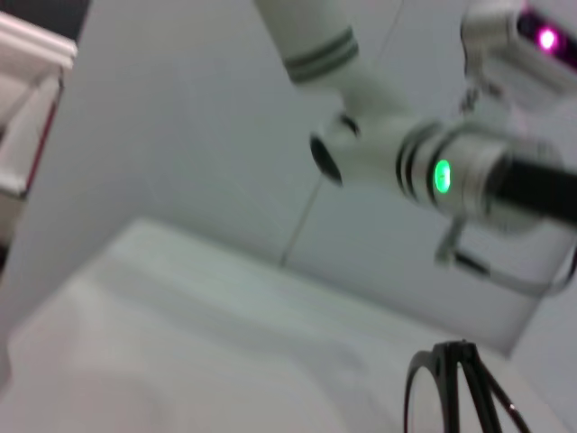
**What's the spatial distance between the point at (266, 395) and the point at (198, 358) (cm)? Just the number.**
6.8

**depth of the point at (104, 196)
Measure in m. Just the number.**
0.726

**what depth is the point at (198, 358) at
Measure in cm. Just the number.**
48.1

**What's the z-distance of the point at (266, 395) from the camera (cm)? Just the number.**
46.6

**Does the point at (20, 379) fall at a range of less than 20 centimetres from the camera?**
no

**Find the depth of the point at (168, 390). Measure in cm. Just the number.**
41.9

